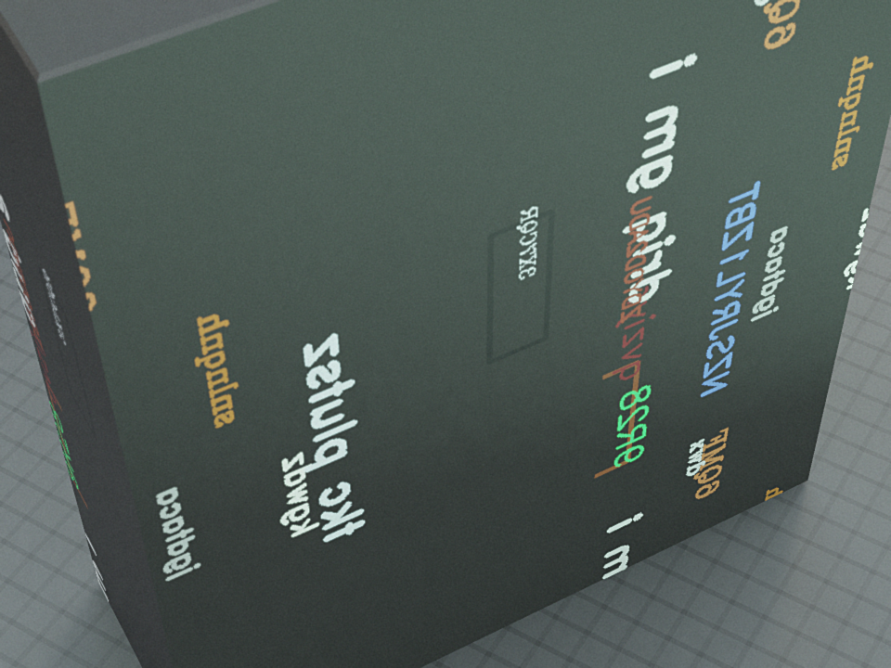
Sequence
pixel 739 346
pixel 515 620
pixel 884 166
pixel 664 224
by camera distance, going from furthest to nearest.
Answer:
1. pixel 884 166
2. pixel 515 620
3. pixel 739 346
4. pixel 664 224

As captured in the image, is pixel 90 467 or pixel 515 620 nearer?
pixel 90 467

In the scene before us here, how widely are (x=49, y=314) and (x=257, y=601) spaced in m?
0.075

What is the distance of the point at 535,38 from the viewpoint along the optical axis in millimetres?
297

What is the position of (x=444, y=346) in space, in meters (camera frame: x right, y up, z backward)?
(0.000, -0.002, -0.340)

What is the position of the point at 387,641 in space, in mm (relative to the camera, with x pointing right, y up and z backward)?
(-13, -68, -402)

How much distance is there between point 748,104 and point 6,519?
21.8 cm

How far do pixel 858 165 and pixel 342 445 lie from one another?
0.121 m

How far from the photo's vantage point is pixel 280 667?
1.270 ft

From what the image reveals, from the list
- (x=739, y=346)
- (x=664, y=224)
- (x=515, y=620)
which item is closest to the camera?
(x=664, y=224)

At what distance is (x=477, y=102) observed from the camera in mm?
300

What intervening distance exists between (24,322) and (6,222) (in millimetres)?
159

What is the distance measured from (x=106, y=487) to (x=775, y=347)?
5.91 inches

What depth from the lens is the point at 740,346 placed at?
1.291 ft

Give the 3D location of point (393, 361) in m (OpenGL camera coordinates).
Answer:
(-0.010, -0.005, -0.335)

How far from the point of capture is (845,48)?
13.42 inches

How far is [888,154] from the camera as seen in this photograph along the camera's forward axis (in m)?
0.534

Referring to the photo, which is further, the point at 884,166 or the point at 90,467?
the point at 884,166

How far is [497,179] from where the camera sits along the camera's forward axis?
316 millimetres

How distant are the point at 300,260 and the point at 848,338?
0.225m

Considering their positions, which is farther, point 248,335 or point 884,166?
point 884,166

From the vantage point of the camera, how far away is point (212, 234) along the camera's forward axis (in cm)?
28.9

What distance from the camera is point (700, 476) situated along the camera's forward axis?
1.390 ft
